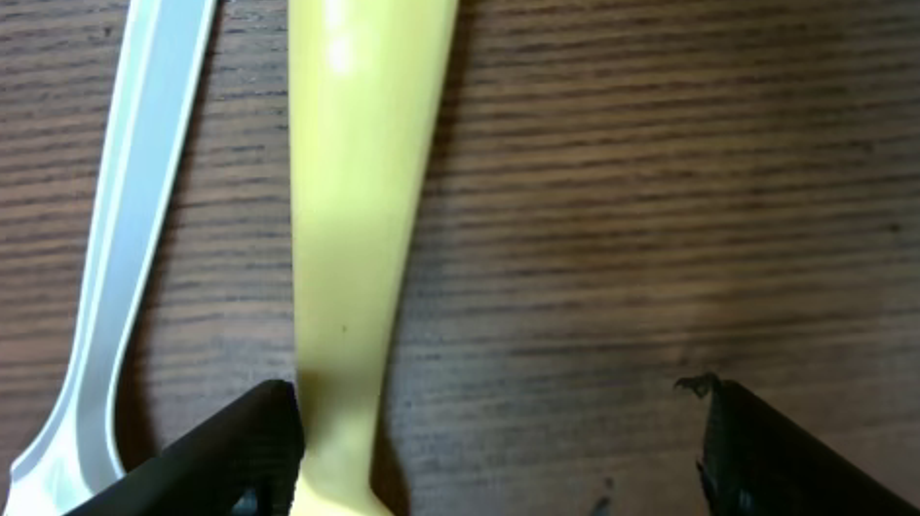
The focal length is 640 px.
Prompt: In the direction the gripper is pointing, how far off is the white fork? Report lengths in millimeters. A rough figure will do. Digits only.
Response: 6

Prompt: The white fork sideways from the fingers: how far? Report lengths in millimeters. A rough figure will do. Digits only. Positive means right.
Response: -77

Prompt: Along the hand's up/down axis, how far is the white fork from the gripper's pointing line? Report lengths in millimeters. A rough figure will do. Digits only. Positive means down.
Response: +21

